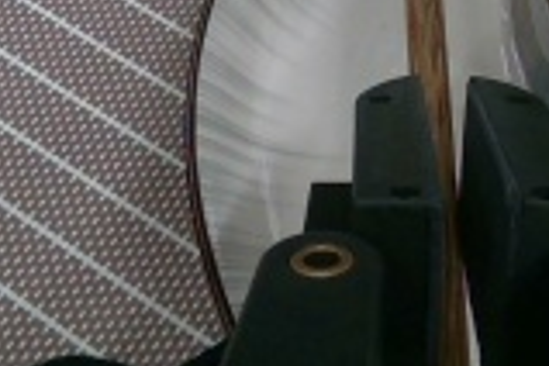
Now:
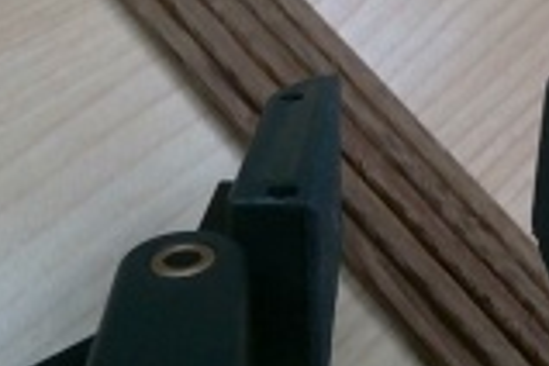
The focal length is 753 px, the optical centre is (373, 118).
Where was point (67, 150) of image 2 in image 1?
out of view
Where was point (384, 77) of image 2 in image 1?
out of view
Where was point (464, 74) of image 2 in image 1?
out of view
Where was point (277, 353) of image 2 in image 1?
on the gripper
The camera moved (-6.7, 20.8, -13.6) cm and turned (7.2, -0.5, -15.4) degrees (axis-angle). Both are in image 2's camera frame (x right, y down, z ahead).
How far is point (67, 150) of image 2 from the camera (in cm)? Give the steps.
Same point in image 1: out of view, so can't triangulate
Estimated depth ~ 15.6 cm
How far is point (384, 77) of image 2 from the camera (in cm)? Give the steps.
Same point in image 1: out of view, so can't triangulate
Estimated depth ~ 17.9 cm
